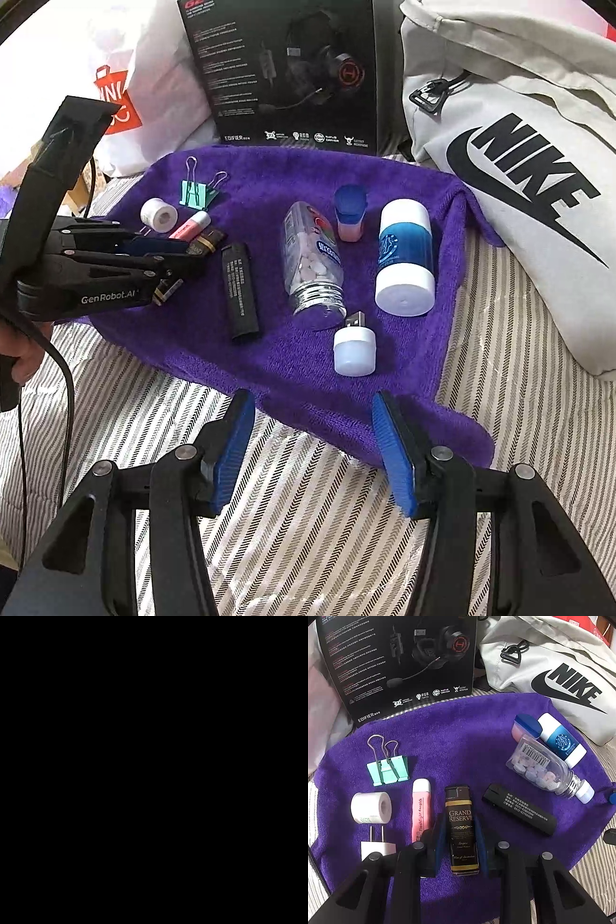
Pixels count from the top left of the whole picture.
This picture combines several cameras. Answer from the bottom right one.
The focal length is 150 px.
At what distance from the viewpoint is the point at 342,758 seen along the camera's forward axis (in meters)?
0.131

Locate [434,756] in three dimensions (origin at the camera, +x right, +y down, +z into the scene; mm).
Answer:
(-30, -15, 158)

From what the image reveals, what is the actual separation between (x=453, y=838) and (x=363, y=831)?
9.3cm

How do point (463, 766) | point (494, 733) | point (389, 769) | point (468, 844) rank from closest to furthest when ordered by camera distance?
point (468, 844) → point (389, 769) → point (463, 766) → point (494, 733)

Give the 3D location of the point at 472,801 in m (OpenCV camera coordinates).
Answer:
(0.010, 0.029, 0.133)

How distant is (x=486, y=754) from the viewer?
162mm

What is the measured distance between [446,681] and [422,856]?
0.226 metres

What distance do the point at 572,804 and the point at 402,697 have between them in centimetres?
27.3

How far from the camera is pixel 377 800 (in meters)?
0.103

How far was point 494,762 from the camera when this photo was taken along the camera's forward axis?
6.15 inches

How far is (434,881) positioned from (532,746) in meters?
0.150

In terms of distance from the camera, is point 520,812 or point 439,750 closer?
point 520,812

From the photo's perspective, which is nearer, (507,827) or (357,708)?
(507,827)

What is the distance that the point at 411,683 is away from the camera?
176 millimetres

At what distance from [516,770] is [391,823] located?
0.446 feet

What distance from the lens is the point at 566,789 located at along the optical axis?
0.115 metres

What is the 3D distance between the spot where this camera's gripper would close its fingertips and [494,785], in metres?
0.043

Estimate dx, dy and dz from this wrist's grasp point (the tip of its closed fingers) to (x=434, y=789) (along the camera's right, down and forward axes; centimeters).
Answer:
(-2.4, -2.5, 1.0)

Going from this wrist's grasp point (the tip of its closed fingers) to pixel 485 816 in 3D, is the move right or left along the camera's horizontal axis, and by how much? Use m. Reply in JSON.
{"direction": "right", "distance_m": 0.024}

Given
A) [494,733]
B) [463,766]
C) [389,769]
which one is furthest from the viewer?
[494,733]

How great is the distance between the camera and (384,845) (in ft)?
0.287

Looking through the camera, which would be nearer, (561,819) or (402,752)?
(561,819)

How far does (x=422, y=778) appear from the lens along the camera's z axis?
0.471 feet

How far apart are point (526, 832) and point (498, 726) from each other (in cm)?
13.4

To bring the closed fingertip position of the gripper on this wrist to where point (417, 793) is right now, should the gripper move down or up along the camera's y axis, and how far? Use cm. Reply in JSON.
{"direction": "up", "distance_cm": 2.3}

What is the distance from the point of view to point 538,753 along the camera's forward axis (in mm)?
123

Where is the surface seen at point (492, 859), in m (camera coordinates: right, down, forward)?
(0.016, 0.047, 0.065)
